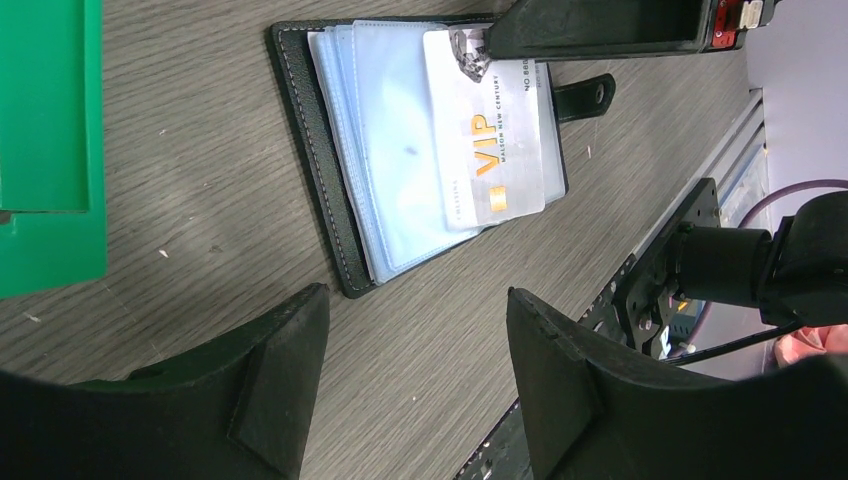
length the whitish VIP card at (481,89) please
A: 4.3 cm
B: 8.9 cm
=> B
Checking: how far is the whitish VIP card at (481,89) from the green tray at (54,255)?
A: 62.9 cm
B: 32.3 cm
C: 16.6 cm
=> C
